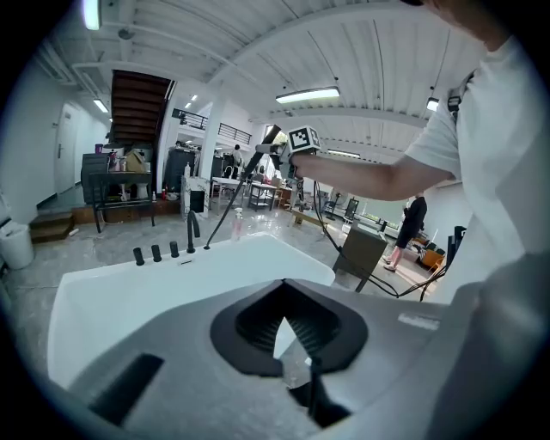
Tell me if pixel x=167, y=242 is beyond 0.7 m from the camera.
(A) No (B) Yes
B
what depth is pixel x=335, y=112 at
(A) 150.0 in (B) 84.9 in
B
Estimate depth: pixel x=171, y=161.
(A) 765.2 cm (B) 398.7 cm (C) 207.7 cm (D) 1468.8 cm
C
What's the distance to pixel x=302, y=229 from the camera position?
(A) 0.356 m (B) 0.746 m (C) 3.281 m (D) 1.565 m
C
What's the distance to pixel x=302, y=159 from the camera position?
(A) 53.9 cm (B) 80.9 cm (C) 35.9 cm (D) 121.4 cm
C
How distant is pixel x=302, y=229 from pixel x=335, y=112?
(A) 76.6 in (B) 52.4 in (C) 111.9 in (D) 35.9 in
C
